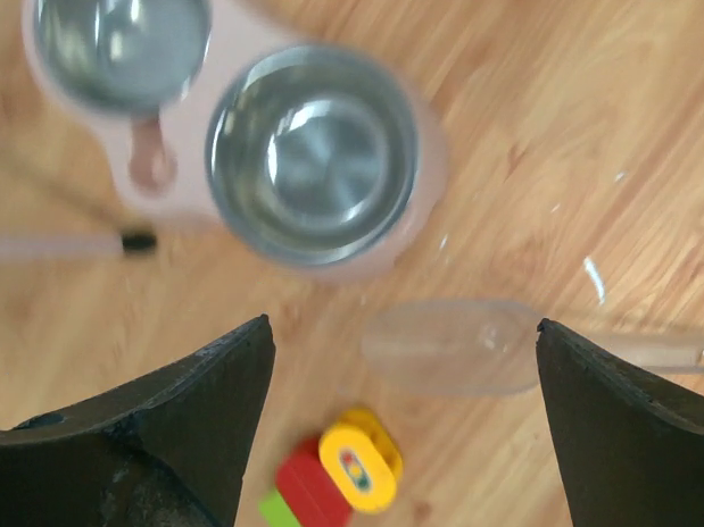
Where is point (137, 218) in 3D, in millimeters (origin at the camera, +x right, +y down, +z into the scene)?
(-161, -34, 393)

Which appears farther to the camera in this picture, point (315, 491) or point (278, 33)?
point (315, 491)

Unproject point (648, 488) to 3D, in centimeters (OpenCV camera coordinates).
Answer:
(5.0, 3.8, 7.6)

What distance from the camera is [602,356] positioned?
0.108 meters

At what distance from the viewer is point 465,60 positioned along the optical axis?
1.089 ft

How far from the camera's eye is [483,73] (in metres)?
0.329

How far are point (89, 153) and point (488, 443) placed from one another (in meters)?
0.370

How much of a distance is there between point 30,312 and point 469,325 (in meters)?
0.346

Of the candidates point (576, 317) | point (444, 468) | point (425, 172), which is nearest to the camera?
point (425, 172)

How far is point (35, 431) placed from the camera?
0.238 feet

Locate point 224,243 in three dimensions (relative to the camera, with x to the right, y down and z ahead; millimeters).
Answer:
(-93, -15, 378)

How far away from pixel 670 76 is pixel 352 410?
31.7 cm

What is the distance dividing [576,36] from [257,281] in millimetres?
280

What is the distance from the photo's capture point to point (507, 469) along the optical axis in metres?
0.339

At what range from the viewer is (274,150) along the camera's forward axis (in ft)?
1.136

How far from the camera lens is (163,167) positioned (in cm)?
33.7

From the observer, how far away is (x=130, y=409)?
83mm

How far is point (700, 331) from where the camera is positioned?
0.305 meters

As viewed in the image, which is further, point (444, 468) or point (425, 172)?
point (444, 468)

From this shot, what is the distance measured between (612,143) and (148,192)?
0.307m

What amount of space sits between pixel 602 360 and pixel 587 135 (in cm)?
25.8

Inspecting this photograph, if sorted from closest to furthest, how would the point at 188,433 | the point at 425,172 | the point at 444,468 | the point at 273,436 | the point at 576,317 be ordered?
the point at 188,433, the point at 425,172, the point at 576,317, the point at 444,468, the point at 273,436

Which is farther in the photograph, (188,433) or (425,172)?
(425,172)
